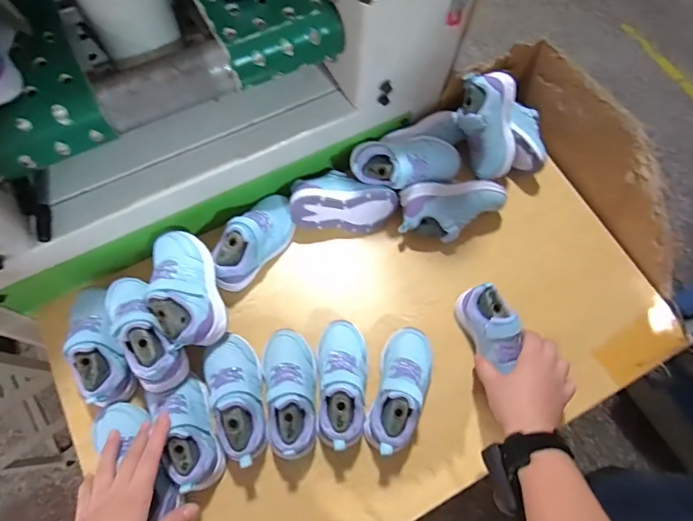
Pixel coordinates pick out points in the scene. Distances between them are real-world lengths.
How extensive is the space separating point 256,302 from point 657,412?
3.967 feet

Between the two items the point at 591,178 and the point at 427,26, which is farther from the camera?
the point at 591,178

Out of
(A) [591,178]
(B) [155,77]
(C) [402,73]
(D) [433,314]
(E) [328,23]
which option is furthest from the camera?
(A) [591,178]

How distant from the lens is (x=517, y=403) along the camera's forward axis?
0.502 m

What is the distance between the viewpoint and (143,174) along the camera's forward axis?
56.4 centimetres

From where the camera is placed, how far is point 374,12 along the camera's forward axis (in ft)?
1.530

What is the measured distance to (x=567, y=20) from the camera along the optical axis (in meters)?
1.898

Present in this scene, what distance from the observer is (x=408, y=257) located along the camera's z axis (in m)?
0.671

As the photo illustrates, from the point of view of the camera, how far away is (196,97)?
50.0cm

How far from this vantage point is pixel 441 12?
50.3 centimetres

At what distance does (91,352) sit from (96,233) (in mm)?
144

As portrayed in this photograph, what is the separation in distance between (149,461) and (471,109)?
1.989 feet

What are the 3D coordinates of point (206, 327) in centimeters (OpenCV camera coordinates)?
(-17.2, 8.2, 54.1)

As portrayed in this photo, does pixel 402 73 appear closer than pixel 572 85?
Yes

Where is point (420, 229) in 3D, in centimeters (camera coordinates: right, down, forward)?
(10.8, -4.6, 64.6)

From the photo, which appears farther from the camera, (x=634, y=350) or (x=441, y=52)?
(x=634, y=350)

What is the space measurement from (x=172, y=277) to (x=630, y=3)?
2.391 metres

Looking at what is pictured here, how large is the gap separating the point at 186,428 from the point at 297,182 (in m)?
0.359

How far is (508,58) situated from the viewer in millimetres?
669

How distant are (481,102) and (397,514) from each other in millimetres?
563

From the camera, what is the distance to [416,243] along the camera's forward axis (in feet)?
2.206

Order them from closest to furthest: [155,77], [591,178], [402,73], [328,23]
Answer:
1. [155,77]
2. [328,23]
3. [402,73]
4. [591,178]

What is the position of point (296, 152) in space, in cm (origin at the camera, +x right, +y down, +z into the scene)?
(-6.8, -14.8, 60.1)
